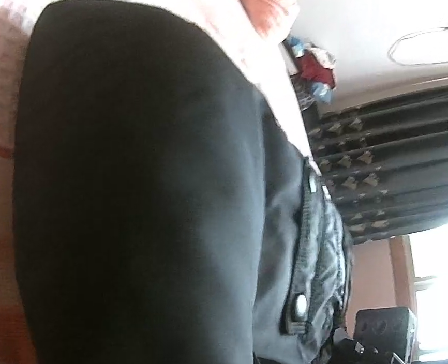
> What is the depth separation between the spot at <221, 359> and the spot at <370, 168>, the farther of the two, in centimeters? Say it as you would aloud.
two hundred thirty-six centimetres
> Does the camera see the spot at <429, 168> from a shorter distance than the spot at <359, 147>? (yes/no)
yes
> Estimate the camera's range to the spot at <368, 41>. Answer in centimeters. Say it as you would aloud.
two hundred fourteen centimetres
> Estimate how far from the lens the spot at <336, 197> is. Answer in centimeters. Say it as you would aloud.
two hundred fifty-two centimetres
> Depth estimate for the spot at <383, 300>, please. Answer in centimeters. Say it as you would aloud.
two hundred nine centimetres
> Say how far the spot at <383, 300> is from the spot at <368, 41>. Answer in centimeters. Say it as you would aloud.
one hundred ninety-six centimetres
